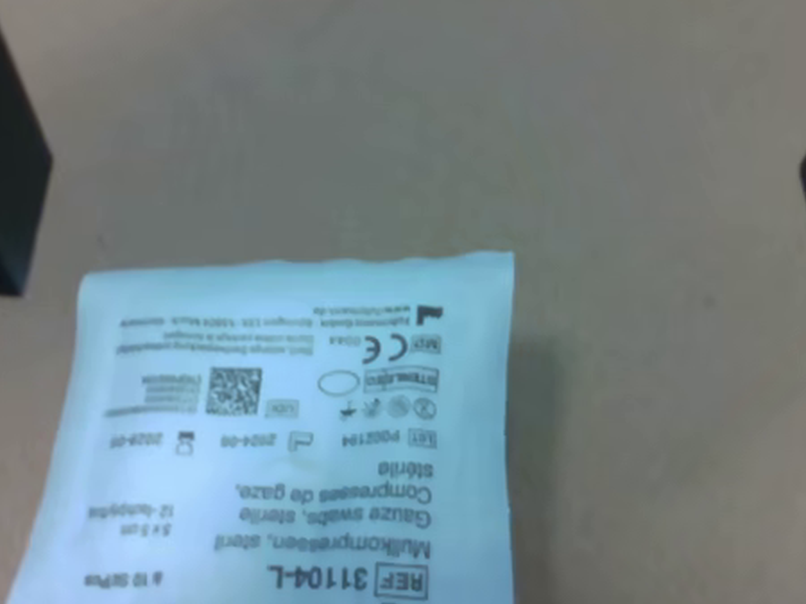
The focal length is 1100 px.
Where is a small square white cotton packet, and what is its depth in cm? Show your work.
Pixel: (269, 538)
Opposite edges: (47, 487), (505, 487)
Apparent span = 505 − 47 = 458 px
Actual span ≈ 6.8 cm
Depth = focal length × actual span / apparent span = 1100 × 6.8 / 458 = 16.3 cm
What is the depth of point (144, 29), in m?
0.26
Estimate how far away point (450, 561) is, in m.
0.15
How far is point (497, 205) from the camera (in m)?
0.23
